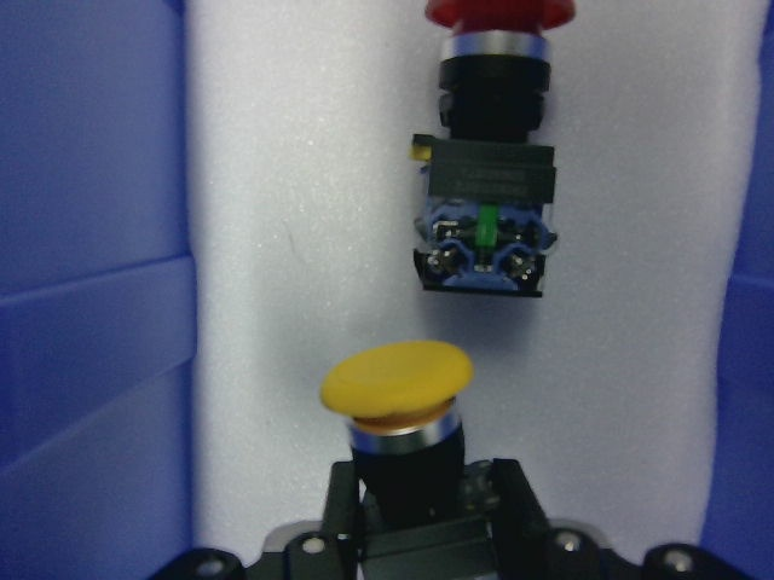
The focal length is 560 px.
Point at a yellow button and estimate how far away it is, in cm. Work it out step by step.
Position in the image: (402, 377)
Edges: (322, 387), (472, 370)
Apparent span = √((472 − 322)² + (387 − 370)²) = 151 px
Physical span ≈ 4.0 cm
Distance = focal length × physical span / apparent span = 560 × 4.0 / 151 = 14.8 cm
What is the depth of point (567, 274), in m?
0.177
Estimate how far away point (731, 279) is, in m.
0.173
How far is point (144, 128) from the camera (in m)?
0.149
